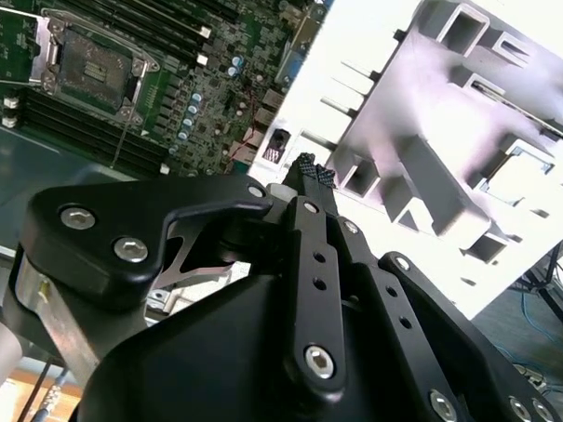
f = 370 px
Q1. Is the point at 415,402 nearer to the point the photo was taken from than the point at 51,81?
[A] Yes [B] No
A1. A

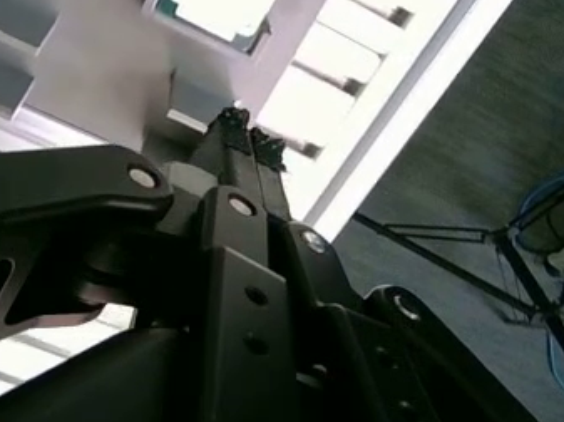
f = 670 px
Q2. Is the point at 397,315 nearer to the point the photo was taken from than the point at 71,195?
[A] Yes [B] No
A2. B

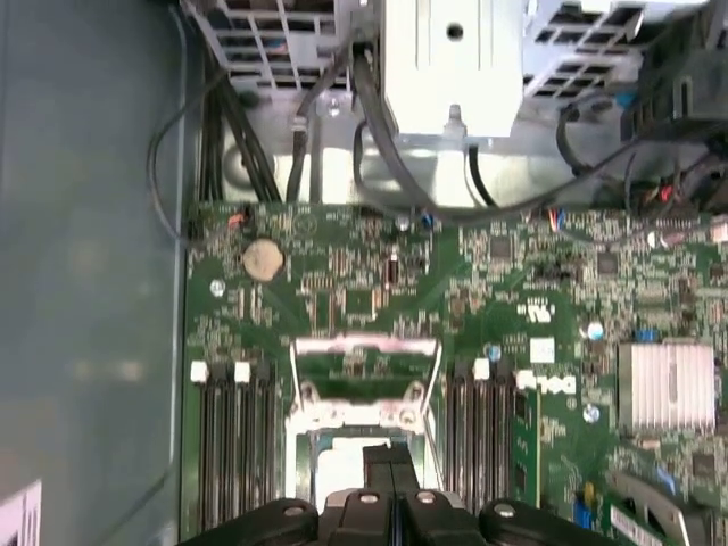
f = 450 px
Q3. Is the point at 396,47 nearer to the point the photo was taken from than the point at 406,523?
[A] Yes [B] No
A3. B

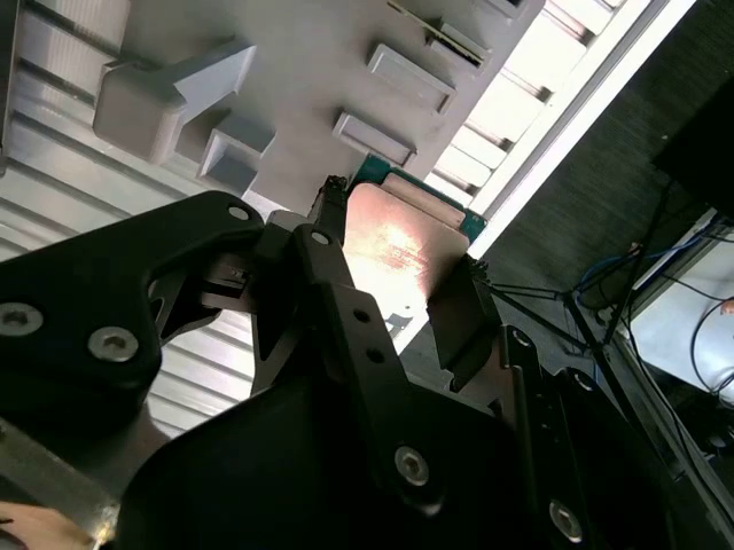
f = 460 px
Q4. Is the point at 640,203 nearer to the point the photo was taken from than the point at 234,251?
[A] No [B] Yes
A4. A

